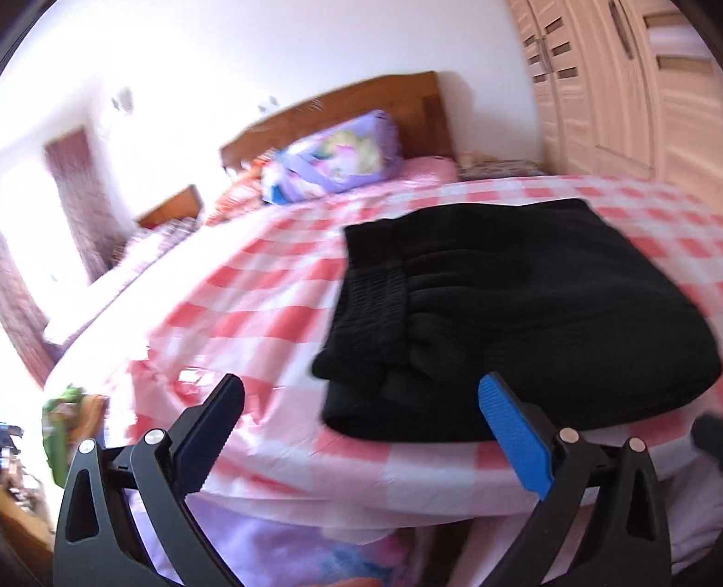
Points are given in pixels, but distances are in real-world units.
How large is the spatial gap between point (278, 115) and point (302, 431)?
215.5cm

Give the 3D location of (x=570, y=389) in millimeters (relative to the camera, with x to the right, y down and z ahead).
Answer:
(105, 48, 109)

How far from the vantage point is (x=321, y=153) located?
1.24 m

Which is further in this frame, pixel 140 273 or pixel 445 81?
pixel 140 273

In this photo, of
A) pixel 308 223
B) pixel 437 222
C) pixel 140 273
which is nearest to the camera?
pixel 437 222

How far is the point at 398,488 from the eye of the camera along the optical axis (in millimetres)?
157

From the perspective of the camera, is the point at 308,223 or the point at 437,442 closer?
the point at 437,442

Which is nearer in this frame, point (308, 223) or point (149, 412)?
point (149, 412)

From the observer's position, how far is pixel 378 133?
46.83 inches

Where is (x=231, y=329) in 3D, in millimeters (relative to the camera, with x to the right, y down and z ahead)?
(-177, 48, 357)

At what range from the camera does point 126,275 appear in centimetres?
192.6

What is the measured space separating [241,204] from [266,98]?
37.93 inches

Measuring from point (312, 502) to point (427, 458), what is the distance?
127 mm

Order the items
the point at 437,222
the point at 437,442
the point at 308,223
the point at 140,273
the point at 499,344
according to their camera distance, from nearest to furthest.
1. the point at 499,344
2. the point at 437,442
3. the point at 437,222
4. the point at 308,223
5. the point at 140,273

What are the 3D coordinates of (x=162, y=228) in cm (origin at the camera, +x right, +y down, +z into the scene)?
(-220.7, -72.4, 253.9)

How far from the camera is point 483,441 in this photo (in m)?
0.15

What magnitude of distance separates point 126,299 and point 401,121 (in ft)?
6.00

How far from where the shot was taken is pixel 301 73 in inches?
61.00

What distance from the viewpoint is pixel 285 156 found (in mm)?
1334

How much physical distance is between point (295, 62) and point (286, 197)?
45.96 inches

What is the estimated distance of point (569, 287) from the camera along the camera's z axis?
0.15 meters

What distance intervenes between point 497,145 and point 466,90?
424 millimetres

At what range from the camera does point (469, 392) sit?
0.13 meters
